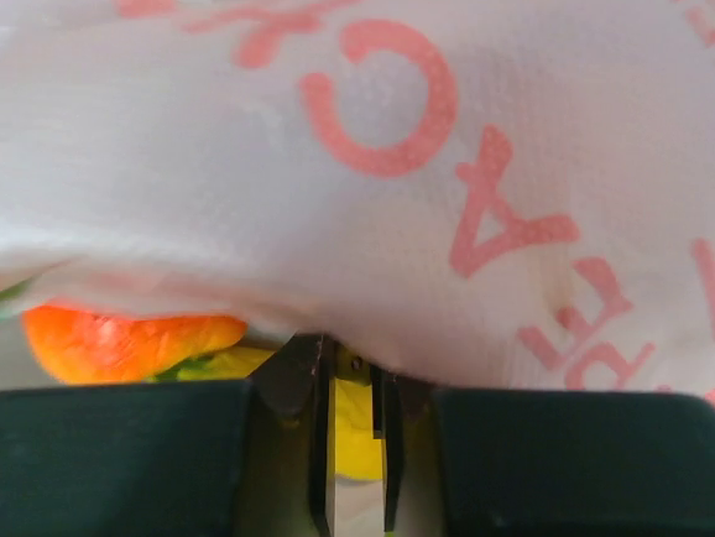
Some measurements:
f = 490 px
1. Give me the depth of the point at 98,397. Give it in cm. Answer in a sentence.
The point at 98,397 appears at a camera distance of 3.5cm.
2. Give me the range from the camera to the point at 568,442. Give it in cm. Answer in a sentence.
Relative to the camera, the point at 568,442 sits at a depth of 3.2cm.
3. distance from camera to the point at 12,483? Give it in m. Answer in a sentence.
From the lens, the point at 12,483 is about 0.031m away.
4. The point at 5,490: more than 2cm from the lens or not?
Yes.
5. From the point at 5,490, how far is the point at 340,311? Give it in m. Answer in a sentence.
The actual distance between the point at 5,490 and the point at 340,311 is close to 0.085m.
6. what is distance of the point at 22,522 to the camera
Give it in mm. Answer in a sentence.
Measured from the camera, the point at 22,522 is 30mm away.
